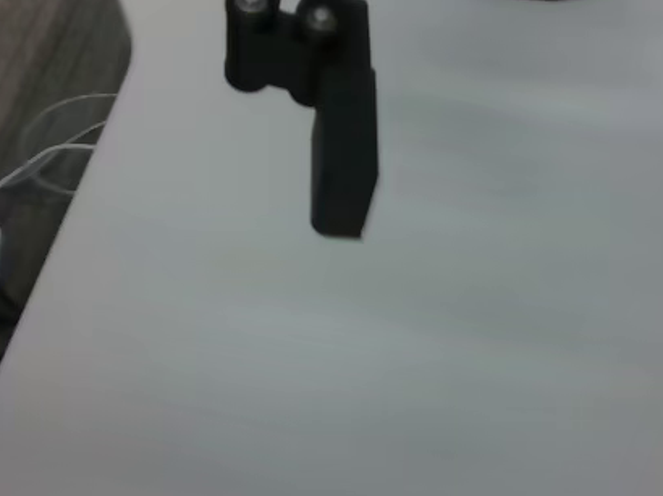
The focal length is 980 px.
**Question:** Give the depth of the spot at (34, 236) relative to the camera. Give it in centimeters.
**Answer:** The camera is 126.2cm from the spot at (34, 236).

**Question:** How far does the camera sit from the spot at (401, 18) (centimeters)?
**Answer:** Depth: 36.0cm.

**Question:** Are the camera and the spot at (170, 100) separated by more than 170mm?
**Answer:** yes

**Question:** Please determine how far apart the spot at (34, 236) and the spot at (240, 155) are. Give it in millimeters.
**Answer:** About 995mm.

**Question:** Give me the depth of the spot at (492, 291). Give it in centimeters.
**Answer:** 29.6cm.

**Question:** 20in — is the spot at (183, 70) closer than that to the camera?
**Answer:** yes

